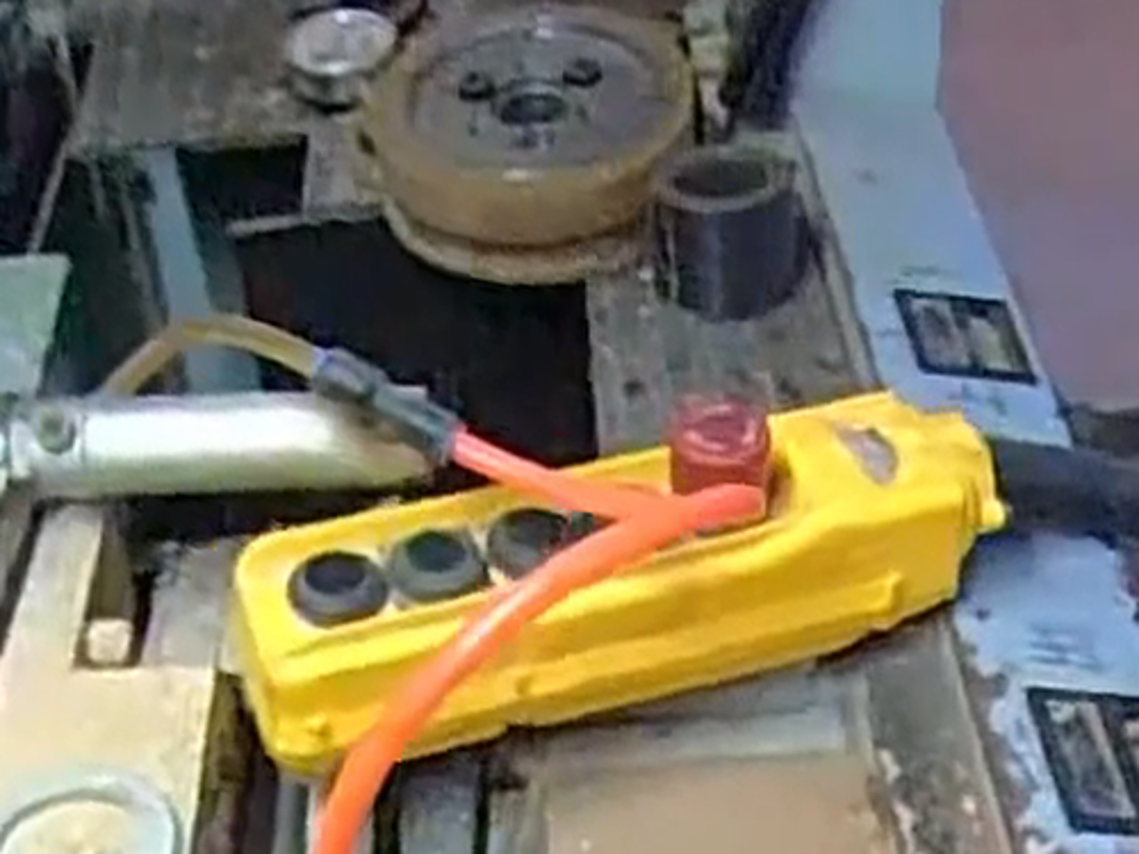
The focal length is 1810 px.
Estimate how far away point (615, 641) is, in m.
0.520
